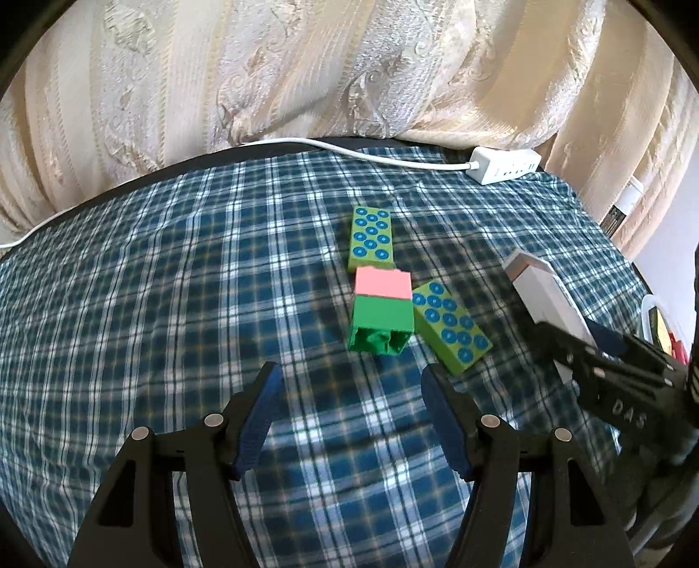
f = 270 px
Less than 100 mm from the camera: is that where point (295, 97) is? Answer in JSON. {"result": false}
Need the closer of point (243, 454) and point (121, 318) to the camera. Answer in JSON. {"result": "point (243, 454)"}
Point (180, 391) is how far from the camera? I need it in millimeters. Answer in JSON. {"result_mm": 128}
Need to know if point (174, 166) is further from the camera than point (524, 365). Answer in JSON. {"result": true}
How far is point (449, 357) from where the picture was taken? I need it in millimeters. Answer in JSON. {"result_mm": 148}
